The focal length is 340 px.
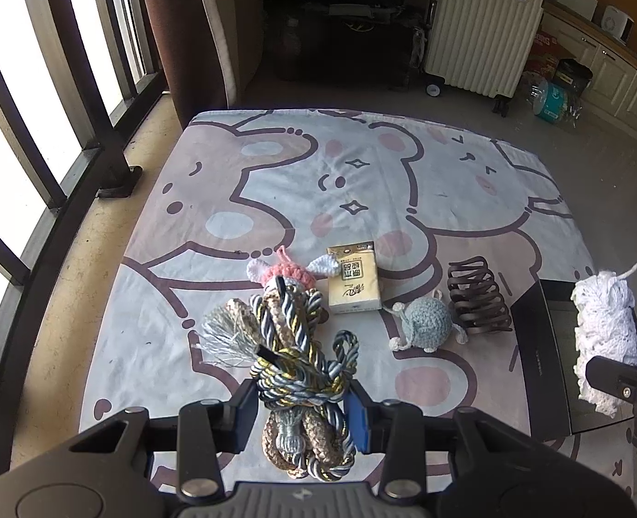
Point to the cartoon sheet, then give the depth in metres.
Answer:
[256,193], 0.478 metres

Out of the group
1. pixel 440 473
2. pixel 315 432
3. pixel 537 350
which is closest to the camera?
pixel 315 432

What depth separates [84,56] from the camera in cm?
36.5

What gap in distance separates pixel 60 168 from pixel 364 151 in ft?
1.631

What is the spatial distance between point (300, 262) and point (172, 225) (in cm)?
19.1

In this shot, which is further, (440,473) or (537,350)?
(537,350)

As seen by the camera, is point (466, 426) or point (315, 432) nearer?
point (466, 426)

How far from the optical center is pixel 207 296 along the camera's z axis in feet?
1.246

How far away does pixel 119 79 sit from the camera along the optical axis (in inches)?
20.83

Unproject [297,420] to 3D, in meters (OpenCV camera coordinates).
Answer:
(-0.008, 0.066, 0.130)

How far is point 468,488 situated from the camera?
0.052 m

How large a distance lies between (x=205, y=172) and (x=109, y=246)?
199 millimetres

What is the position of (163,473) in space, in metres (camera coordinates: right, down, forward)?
(-0.151, 0.203, 0.260)

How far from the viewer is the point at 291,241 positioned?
425 mm

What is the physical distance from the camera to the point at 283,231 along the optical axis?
0.434m

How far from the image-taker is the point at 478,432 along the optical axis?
0.244 ft

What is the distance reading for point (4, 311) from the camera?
0.935 feet

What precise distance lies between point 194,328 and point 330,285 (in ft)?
0.518
